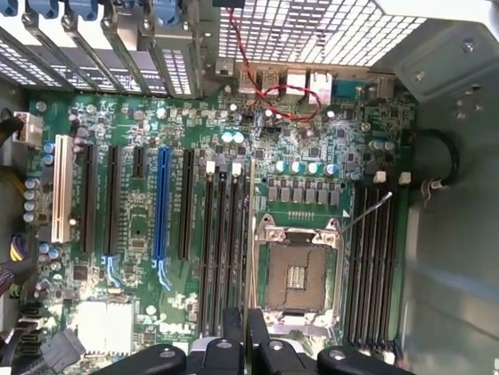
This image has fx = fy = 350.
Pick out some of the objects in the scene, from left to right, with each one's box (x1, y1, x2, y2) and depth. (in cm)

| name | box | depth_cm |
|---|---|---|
| multicolored cable bundle | [10, 235, 28, 262] | 25.6 |
| white expansion slot | [52, 135, 74, 243] | 27.3 |
| black RAM slot | [79, 145, 98, 254] | 28.2 |
| black expansion slot | [103, 146, 122, 255] | 28.4 |
| black expansion slot | [133, 146, 146, 179] | 28.5 |
| blue expansion slot | [152, 147, 171, 262] | 28.3 |
| black expansion slot | [178, 149, 194, 261] | 28.3 |
| black RAM slot | [198, 175, 214, 333] | 29.3 |
| black RAM slot | [222, 177, 241, 311] | 29.1 |
| red wire | [226, 9, 322, 121] | 22.8 |
| black expansion slot | [344, 187, 397, 349] | 29.5 |

